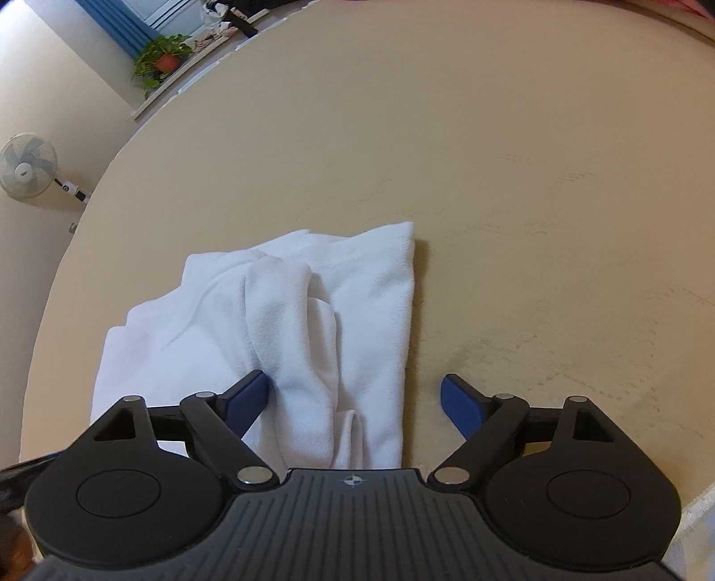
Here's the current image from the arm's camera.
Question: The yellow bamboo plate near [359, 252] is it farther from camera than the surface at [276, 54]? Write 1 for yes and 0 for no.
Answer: yellow bamboo plate not visible

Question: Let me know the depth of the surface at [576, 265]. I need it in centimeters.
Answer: 15.9 cm

